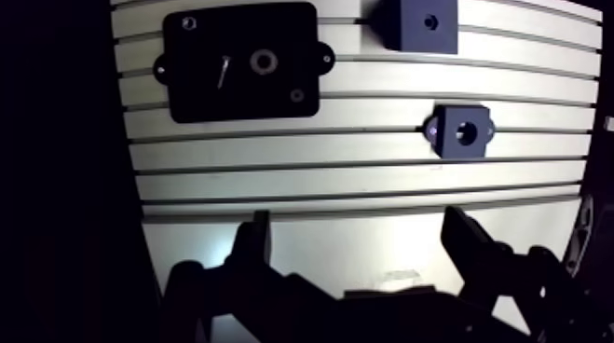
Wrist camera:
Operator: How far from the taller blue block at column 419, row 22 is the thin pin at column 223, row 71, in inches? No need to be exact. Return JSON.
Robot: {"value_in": 10}
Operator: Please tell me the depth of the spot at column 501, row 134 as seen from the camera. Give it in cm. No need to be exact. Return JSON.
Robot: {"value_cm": 50}
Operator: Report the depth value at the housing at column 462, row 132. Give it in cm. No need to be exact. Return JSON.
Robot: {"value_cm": 50}
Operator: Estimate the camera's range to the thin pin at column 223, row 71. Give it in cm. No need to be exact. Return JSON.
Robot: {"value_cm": 44}
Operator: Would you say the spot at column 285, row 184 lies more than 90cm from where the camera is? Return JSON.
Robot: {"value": false}
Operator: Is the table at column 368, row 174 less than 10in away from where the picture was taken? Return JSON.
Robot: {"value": false}
